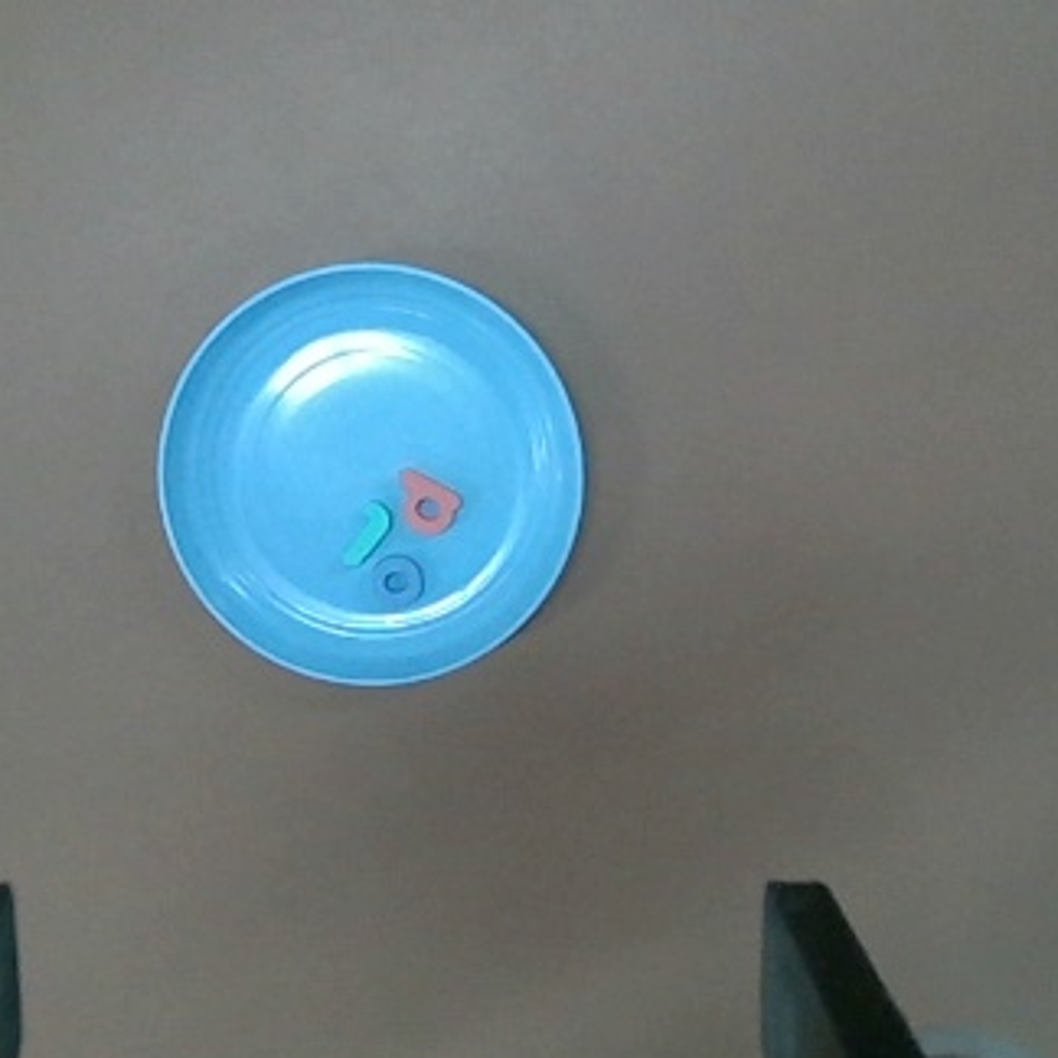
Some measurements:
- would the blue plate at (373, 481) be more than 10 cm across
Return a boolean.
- True
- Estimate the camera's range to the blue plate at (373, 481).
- 23.9 in, roughly.
